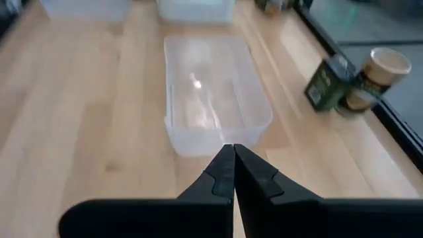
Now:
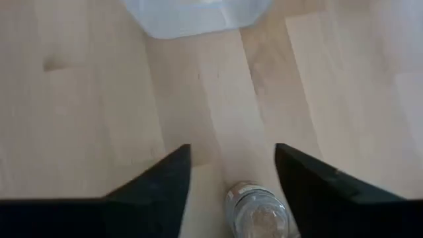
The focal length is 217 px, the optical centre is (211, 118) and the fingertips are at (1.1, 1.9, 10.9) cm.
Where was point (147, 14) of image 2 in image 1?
[178, 136]
